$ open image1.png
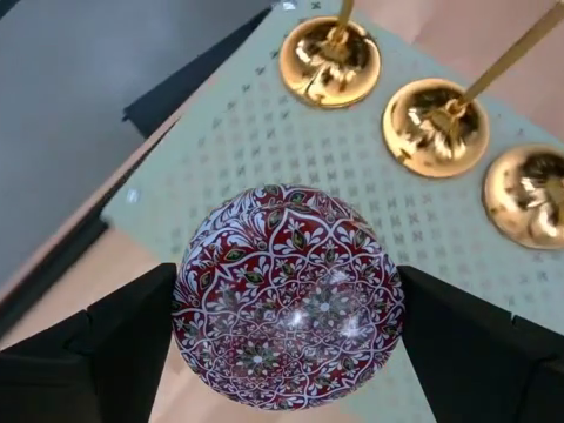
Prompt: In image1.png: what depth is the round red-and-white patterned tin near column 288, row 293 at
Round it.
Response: The depth is 10 centimetres.

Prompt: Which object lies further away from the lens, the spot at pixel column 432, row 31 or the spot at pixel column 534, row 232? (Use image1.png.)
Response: The spot at pixel column 432, row 31 is the farther one.

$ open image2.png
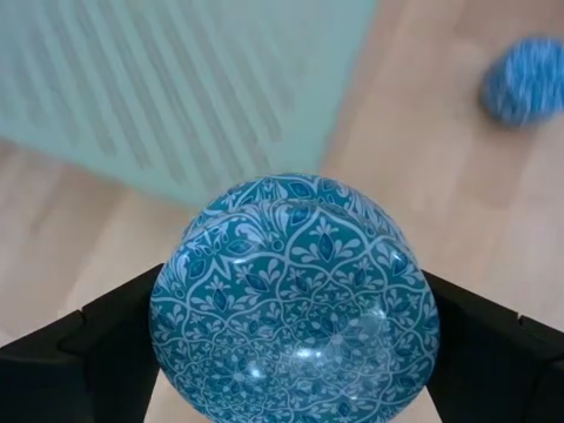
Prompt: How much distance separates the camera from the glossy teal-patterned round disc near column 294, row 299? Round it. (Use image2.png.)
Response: Estimated at 7 centimetres.

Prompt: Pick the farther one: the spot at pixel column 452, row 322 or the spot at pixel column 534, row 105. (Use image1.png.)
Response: Looks like the spot at pixel column 534, row 105.

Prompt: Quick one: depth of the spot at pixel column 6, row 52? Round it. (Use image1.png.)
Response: I'd estimate 130 centimetres.

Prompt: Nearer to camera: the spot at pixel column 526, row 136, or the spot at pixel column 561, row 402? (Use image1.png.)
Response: The nearer one is the spot at pixel column 561, row 402.

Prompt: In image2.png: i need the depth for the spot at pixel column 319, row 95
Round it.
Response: Roughly 17 centimetres from the viewpoint.

